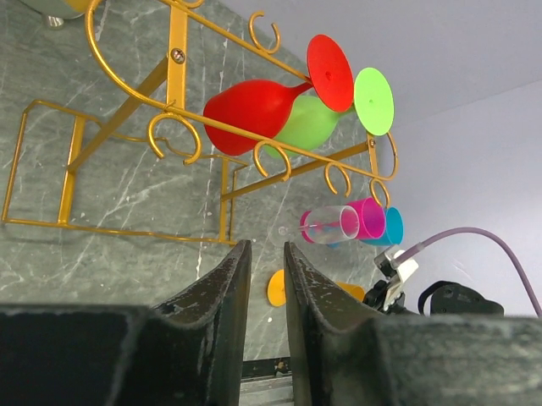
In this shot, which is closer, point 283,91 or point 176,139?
point 283,91

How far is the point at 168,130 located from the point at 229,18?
31.2 centimetres

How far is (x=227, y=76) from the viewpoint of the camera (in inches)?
26.43

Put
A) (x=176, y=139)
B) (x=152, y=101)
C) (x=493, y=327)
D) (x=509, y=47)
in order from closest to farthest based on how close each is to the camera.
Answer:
1. (x=493, y=327)
2. (x=152, y=101)
3. (x=176, y=139)
4. (x=509, y=47)

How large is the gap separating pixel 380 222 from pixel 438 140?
1.472ft

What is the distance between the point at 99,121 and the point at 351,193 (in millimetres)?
647

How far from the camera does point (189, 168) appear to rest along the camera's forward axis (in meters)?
0.582

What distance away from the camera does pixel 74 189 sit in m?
0.456

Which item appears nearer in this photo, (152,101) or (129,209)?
(152,101)

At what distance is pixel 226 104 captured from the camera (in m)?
0.379

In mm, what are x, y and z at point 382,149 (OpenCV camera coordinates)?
(363, -181, 1070)

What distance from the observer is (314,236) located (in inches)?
24.64

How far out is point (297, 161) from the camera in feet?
2.553

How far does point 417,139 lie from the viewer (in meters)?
1.020

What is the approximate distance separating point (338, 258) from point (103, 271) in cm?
54.6

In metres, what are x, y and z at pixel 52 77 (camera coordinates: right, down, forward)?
(-0.303, -0.179, 0.456)

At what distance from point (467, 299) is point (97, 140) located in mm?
429

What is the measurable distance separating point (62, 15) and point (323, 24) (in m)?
0.517

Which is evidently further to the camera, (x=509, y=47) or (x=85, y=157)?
(x=509, y=47)

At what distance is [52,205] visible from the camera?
1.427 feet

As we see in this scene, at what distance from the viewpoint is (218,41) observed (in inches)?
26.35

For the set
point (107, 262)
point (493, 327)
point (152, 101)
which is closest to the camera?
point (493, 327)

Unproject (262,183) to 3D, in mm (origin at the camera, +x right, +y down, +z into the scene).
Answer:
(-12, -32, 489)
